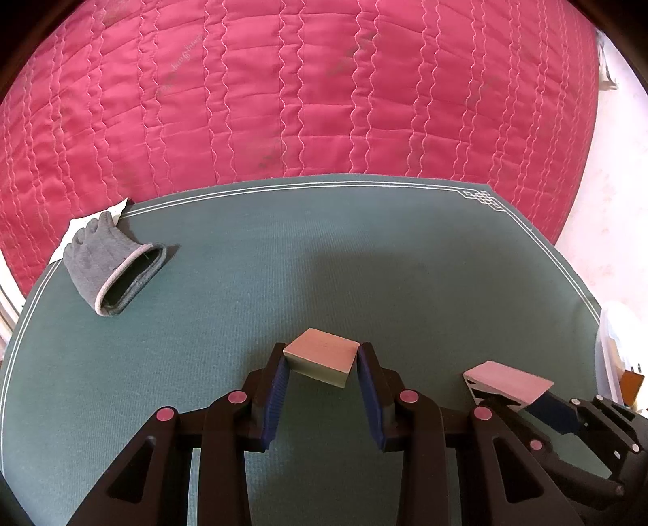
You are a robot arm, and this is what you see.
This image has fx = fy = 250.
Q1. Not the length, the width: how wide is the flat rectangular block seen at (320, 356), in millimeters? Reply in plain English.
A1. The flat rectangular block seen at (320, 356) has a width of 29 mm.

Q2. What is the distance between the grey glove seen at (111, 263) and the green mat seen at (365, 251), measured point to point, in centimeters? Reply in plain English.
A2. The direct distance between the grey glove seen at (111, 263) and the green mat seen at (365, 251) works out to 24.1 cm.

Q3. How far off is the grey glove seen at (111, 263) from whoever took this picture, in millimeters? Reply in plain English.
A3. From the viewpoint of this photo, the grey glove seen at (111, 263) is 172 mm away.

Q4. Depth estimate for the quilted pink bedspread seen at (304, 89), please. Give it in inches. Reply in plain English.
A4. Seen from the camera, the quilted pink bedspread seen at (304, 89) lies at a depth of 10.0 in.

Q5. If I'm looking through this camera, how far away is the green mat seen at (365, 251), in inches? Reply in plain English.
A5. In this image, the depth of the green mat seen at (365, 251) is roughly 8.6 in.

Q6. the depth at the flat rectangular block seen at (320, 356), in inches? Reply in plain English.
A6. The flat rectangular block seen at (320, 356) appears at a camera distance of 4.1 in.

